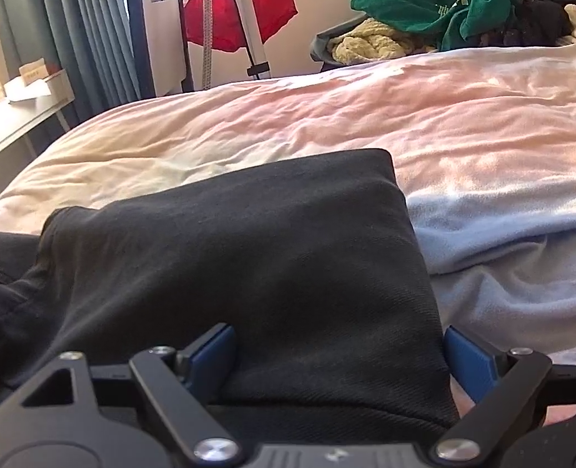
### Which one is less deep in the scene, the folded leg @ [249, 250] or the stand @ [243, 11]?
The folded leg.

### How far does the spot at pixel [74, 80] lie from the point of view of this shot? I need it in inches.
66.8 in.

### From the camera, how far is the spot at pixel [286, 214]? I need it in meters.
0.184 m.

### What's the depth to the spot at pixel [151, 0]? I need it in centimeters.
95.2 cm.

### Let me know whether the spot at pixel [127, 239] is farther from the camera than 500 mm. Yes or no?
No.

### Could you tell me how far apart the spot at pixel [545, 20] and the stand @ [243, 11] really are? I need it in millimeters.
938 mm.

